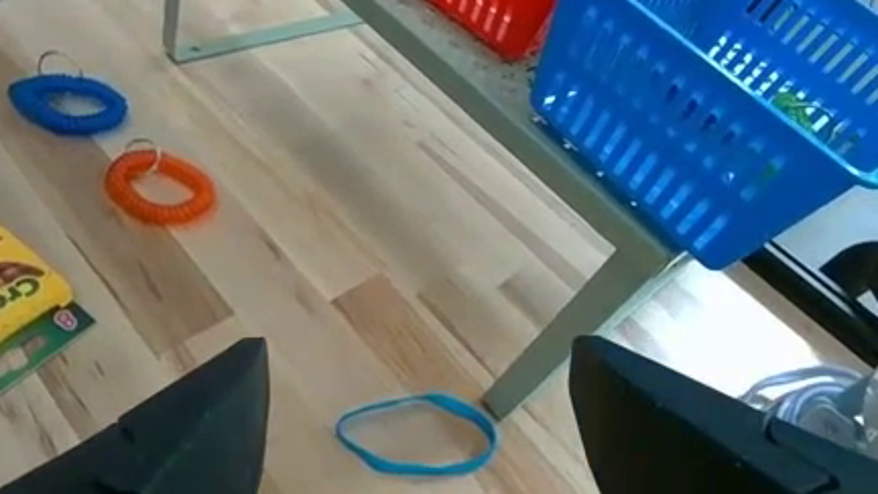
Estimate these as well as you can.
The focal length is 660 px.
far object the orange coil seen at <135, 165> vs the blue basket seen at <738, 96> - the orange coil
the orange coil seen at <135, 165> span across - 5.8 centimeters
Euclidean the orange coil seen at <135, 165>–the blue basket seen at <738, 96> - 29.3 centimeters
